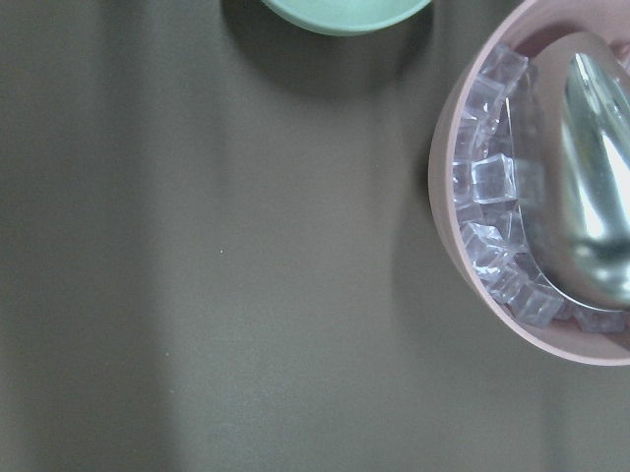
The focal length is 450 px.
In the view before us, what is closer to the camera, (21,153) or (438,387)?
(21,153)

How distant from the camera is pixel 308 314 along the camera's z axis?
304 mm

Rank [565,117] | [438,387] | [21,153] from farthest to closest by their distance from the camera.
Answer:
[438,387]
[21,153]
[565,117]

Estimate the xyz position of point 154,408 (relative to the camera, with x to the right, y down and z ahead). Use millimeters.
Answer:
(-105, 113, 294)

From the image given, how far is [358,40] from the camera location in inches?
11.50

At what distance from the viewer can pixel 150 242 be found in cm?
28.4

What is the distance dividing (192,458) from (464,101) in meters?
0.27

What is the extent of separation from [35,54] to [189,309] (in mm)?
176

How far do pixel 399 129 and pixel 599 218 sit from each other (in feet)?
0.42

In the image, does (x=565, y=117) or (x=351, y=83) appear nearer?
(x=565, y=117)

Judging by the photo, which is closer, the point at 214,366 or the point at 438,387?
the point at 214,366

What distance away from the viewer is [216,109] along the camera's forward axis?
0.28 meters

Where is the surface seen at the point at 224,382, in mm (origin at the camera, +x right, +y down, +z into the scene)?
(-60, 97, 300)

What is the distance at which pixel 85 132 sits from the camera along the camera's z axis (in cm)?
27.2

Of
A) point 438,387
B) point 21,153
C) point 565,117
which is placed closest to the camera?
point 565,117

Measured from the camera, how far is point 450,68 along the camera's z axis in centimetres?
30.3

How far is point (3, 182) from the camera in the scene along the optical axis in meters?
0.27

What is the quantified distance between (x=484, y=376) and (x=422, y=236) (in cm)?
11.3

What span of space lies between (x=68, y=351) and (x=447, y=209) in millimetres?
242

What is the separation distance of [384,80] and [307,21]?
0.253 ft

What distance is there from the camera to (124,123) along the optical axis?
275mm

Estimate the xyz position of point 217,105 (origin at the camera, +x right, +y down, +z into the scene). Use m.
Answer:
(-0.062, -0.080, 0.282)

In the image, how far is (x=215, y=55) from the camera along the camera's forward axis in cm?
28.0
